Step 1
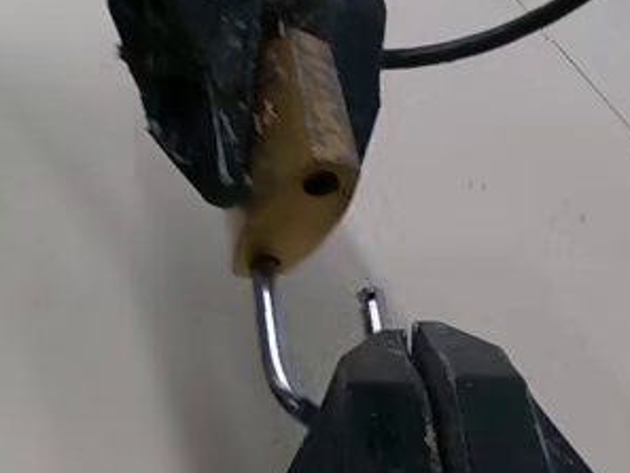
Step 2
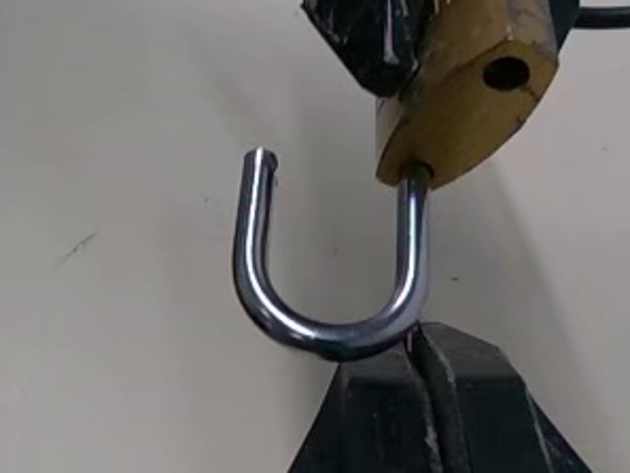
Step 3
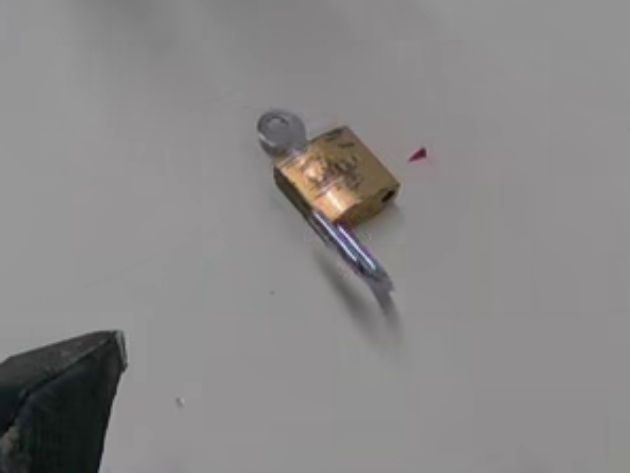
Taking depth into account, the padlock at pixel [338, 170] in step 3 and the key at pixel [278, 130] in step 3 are 0.9 inches apart.
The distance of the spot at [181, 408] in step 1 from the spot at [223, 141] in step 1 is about 6.2 inches.
